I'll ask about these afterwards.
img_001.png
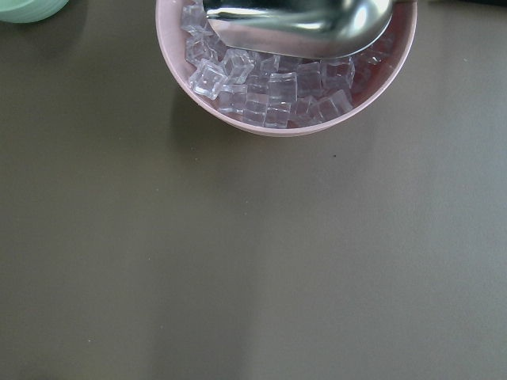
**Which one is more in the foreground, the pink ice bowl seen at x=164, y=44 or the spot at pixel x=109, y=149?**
The pink ice bowl seen at x=164, y=44.

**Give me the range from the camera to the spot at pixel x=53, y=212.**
36.9 cm.

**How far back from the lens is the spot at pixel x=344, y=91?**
30.4 cm.

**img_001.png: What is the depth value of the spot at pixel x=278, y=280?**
34.8 cm.

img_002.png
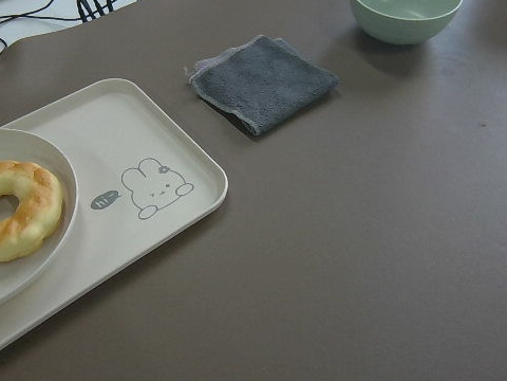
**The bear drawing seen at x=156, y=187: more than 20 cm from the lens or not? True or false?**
True.

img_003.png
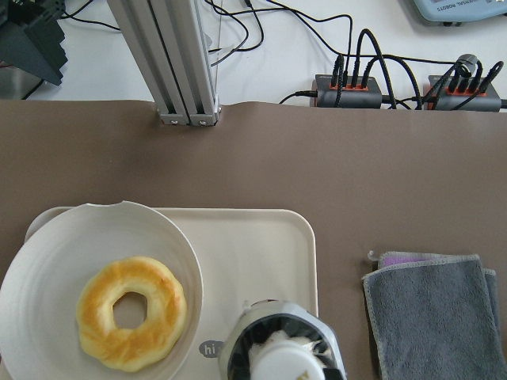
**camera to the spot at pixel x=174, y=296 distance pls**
35.1 cm.

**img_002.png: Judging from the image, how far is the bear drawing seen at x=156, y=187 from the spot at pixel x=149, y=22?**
27.6 cm.

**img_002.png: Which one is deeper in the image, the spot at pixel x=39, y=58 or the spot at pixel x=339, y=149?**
The spot at pixel x=39, y=58.

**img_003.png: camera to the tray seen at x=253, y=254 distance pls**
39.2 cm.

